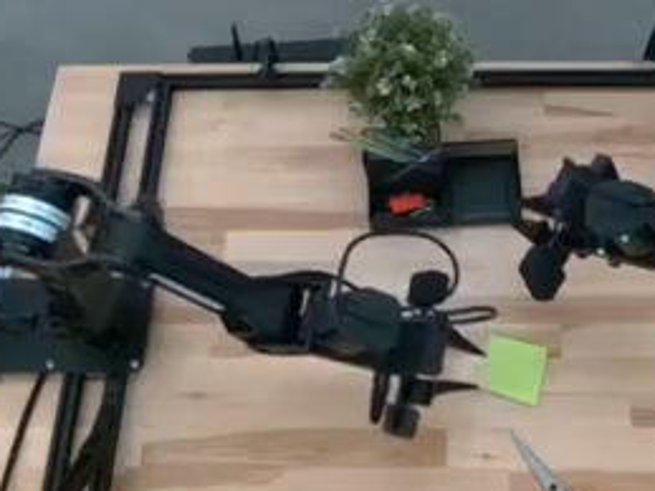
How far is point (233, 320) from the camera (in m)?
0.798
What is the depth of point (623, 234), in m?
0.778
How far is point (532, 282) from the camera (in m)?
0.875
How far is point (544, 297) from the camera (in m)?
0.886
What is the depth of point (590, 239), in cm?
87.9
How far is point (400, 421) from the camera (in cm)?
85.7
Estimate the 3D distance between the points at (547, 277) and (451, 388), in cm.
16.8
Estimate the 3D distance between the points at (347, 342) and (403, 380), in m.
0.127
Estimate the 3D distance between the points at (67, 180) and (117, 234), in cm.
6.7
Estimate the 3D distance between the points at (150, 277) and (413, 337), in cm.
26.9
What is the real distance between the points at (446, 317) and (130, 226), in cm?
35.8
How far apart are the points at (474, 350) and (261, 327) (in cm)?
25.5
